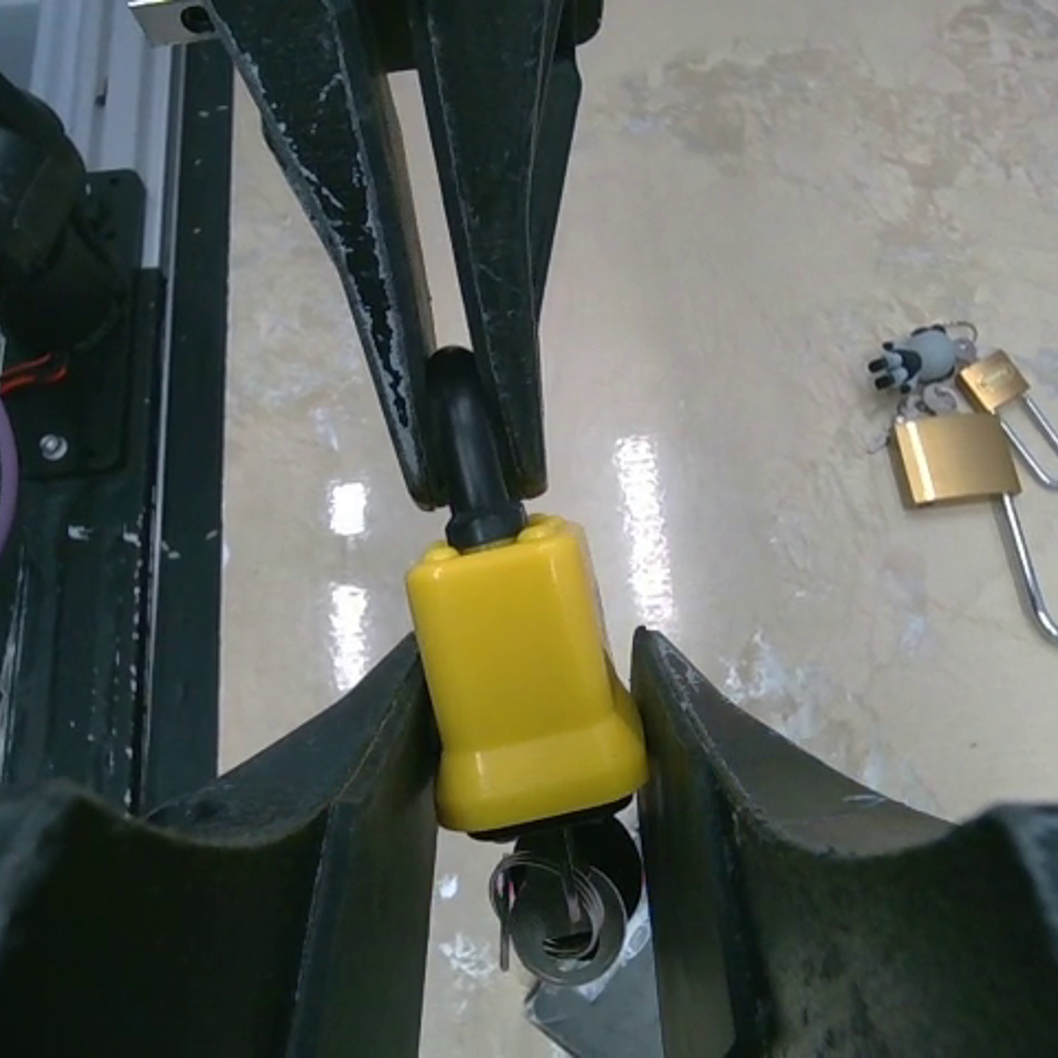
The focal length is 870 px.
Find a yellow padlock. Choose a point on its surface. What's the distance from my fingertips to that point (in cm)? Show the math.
Where the fingertips would meet: at (540, 647), depth ~ 14.9 cm
Yellow padlock: at (538, 717), depth ~ 10.9 cm
Forward = object depth - fingertip depth = 10.9 - 14.9 = -4.0 cm
Right of the fingertips ~ 0.0 cm
Down from the fingertips ~ 0.4 cm
Distance = sqrt(forward**2 + right**2 + down**2) = sqrt((-4.0)**2 + 0.0**2 + 0.4**2) = 4.0 cm
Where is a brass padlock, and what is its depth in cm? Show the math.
Location: (951, 457)
Edges: (895, 465), (1009, 453)
Size in pixels = sqrt((1009 - 895)**2 + (465 - 453)**2) = 115 px
Actual size ~ 5.9 cm
Depth = focal length * actual size / size in pixels = 870 * 5.9 / 115 = 44.6 cm
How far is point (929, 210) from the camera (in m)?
0.509
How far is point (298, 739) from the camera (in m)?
0.095
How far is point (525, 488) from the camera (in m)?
0.125
